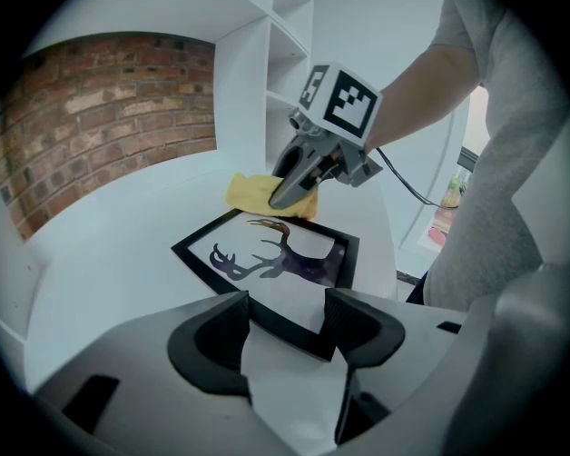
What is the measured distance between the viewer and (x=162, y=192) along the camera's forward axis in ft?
1.027

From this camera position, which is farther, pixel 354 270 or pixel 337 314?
pixel 354 270

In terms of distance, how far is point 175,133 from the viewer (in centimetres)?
35.0

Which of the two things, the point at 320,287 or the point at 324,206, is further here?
the point at 324,206

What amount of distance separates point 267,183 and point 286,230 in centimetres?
7.3

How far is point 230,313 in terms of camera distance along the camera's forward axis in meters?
0.081

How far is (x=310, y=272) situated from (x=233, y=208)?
0.594 ft

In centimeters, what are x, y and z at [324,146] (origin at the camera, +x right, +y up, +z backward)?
(4.2, 8.7, -13.0)

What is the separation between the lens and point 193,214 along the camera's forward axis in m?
0.224

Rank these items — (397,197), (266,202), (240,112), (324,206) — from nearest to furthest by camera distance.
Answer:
(266,202) < (324,206) < (240,112) < (397,197)

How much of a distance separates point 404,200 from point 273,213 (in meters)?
0.891

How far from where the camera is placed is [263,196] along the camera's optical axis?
0.198 m

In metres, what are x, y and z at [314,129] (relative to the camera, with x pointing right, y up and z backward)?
(0.033, 0.111, -0.133)

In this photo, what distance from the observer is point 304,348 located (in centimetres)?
8.1

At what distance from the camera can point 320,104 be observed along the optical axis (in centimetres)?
9.2

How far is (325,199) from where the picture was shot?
29.8cm

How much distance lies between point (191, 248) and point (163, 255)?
0.043 m

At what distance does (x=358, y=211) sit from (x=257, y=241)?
0.214 metres

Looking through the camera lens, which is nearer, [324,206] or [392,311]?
[392,311]

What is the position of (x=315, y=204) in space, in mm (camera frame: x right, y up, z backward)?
(49, 38, -217)

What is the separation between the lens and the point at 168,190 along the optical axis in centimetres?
32.5

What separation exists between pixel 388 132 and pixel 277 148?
1.831 feet

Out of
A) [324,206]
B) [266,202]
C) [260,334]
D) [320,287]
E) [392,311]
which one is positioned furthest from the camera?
[324,206]
